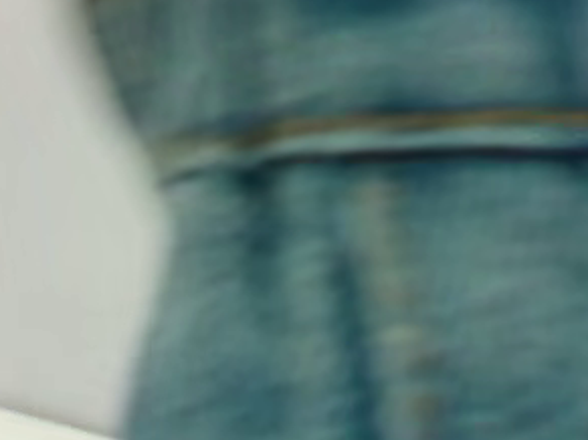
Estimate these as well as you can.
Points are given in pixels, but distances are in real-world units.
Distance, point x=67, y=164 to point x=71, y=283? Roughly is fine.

6 cm

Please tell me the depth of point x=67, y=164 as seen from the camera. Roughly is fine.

51 cm

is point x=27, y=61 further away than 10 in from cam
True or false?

true

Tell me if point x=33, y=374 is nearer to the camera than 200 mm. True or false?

false

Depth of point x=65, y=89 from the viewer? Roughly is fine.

50 cm

